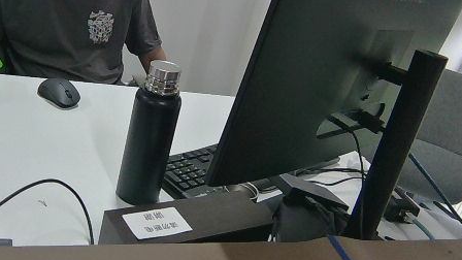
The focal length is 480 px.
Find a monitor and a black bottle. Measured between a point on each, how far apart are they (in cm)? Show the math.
Monitor: pixel (353, 9), depth: about 56.7 cm
Black bottle: pixel (156, 108), depth: about 68.2 cm
Gap across the image: about 26.6 cm
Depth gap = 68.2 - 56.7 = 11.5 cm
Total distance = sqrt(gap across the image^2 + depth gap^2) = sqrt(26.6^2 + 11.5^2) = 29.0 cm
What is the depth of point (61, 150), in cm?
84.8
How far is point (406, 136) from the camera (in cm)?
64.9
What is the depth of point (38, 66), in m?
1.357
